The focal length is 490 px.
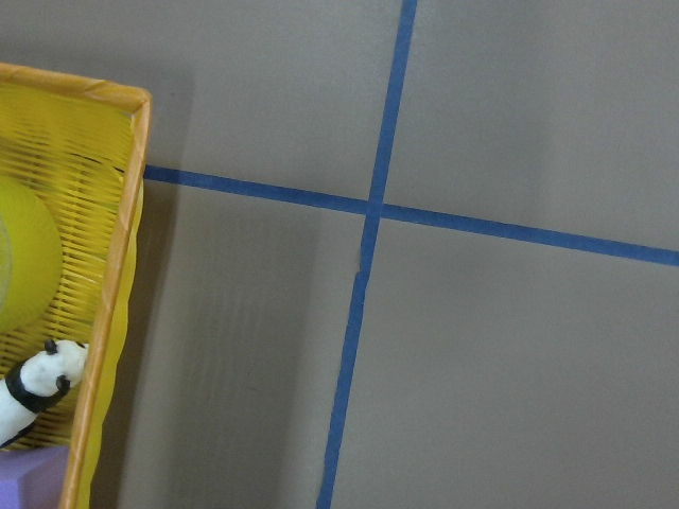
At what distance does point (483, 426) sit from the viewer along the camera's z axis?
0.34 metres

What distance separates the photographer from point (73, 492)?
276 millimetres

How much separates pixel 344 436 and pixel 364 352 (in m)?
0.06

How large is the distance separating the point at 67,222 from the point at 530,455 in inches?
14.30

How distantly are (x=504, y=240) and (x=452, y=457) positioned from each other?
0.16m

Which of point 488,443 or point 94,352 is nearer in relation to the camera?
point 94,352

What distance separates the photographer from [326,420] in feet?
1.14

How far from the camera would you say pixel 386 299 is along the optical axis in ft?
1.14

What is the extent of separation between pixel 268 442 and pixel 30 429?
0.540 feet

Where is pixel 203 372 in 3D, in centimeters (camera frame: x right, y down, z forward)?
(-9.8, 8.5, 35.0)

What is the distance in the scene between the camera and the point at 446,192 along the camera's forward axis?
34.5cm

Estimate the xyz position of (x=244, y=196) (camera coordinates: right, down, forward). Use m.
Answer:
(-0.069, -0.040, 0.350)

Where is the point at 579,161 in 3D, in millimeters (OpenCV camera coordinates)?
(166, -63, 341)

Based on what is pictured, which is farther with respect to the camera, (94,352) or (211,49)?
(211,49)

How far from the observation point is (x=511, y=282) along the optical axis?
0.34 m

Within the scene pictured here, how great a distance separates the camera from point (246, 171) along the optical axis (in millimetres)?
350

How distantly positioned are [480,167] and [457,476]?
217 mm

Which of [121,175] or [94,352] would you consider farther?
[121,175]

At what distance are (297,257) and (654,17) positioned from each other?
0.983ft

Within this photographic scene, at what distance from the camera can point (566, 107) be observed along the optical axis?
13.45 inches

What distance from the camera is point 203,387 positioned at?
34.9cm
